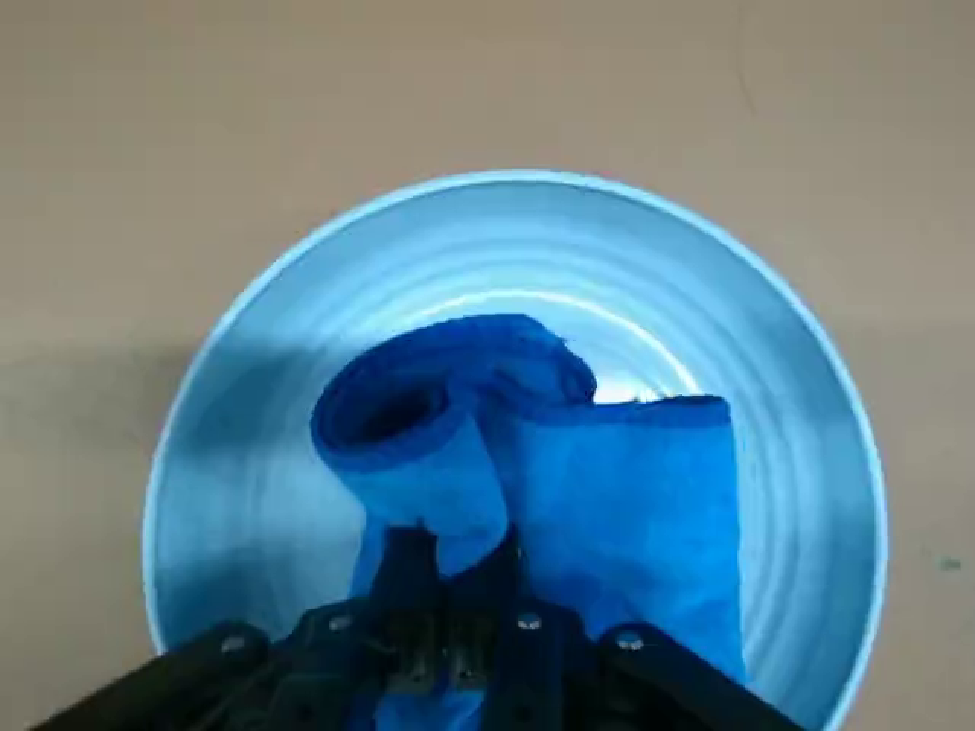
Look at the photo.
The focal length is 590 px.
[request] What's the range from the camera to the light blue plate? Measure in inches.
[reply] 6.6 in
